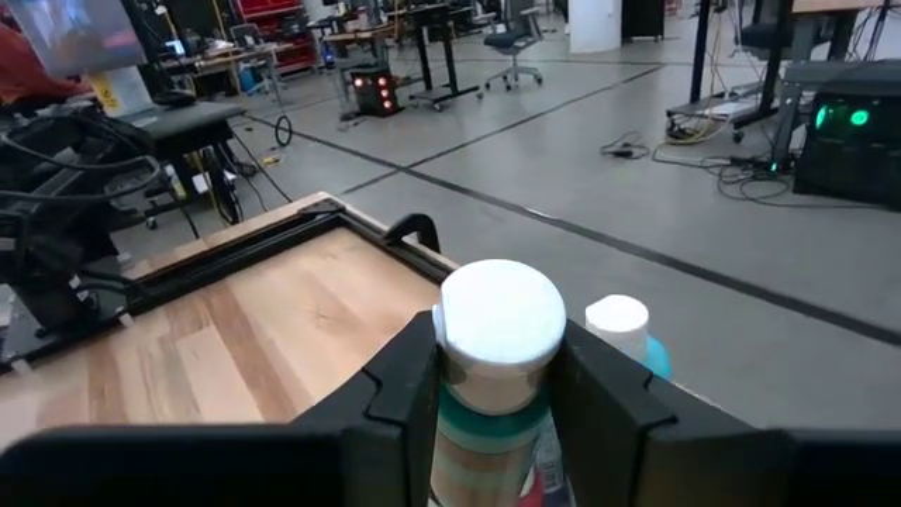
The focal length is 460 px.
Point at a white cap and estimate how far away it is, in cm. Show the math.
Position in the image: (617, 316)
Endpoints: (594, 304), (647, 336)
Size in the image = sqrt((647 - 594)^2 + (336 - 304)^2) = 62 px
Real size: about 2.6 cm
Distance = focal length * real size / size in the image = 460 * 2.6 / 62 = 19.3 cm
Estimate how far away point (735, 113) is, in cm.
315.3
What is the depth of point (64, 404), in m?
0.460
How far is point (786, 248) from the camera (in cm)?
198.9
